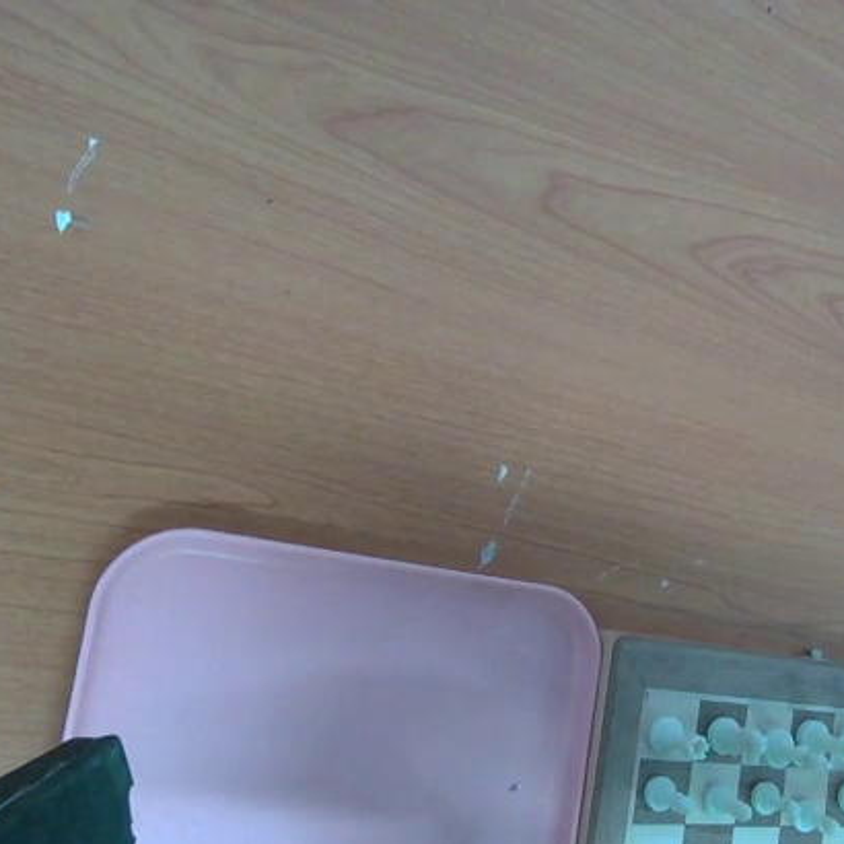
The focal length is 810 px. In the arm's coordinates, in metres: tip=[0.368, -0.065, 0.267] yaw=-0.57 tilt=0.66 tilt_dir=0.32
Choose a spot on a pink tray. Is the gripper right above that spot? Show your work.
Pink tray: at (355, 731)
Going straight down, the gripper lands at: (227, 620)
Gap right in the picture ~ 0.053 m
Gap up in the picture ~ -0.049 m
Picture right, in the arm's axes = (cos(yaw), sin(yaw)) = (cos(-0.57), sin(-0.57)) = (0.842, -0.540)
Picture up, in the arm's axes = (-sin(yaw), cos(yaw)) = (0.540, 0.842)
Move = gap right * picture right + gap up * picture up = 0.053 * (0.842, -0.540) + (-0.049) * (0.540, 0.842) = (0.018, -0.070) m
Target = tip + move = (0.368, -0.065) + (0.018, -0.070) = (0.386, -0.135) m
Length of the move = sqrt(0.018**2 + (-0.070)**2) = 0.072 m
Lined up (within 0.02 m)? 0.072 >= 0.02, so no
